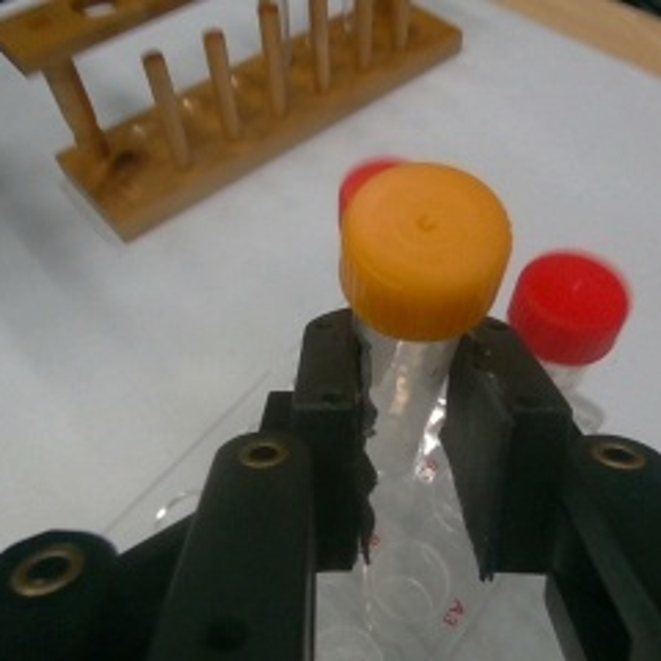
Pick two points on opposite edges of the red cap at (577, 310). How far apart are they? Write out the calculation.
Physical span: about 2.0 cm
Edges: (513, 294), (622, 321)
Apparent span = sqrt((622 - 513)^2 + (321 - 294)^2) = 112 px
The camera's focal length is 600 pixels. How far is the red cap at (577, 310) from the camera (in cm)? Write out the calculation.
Distance = focal length * physical span / apparent span = 600 * 2.0 / 112 = 10.7 cm
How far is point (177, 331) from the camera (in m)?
0.261
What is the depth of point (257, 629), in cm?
4.8
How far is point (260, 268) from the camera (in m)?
0.281
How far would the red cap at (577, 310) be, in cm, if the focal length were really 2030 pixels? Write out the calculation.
Distance = focal length * physical span / apparent span = 2030 * 2.0 / 112 = 36.2 cm
